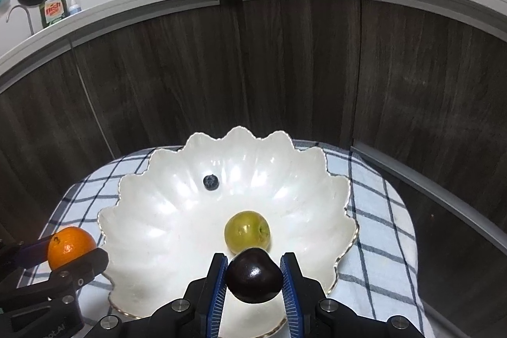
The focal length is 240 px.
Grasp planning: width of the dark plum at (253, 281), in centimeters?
2.5 cm
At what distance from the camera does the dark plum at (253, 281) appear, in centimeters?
10.3 cm from the camera.
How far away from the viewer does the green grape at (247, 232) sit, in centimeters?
Depth: 23.6 cm.
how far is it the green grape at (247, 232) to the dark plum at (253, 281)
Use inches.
Looks like 5.2 in.
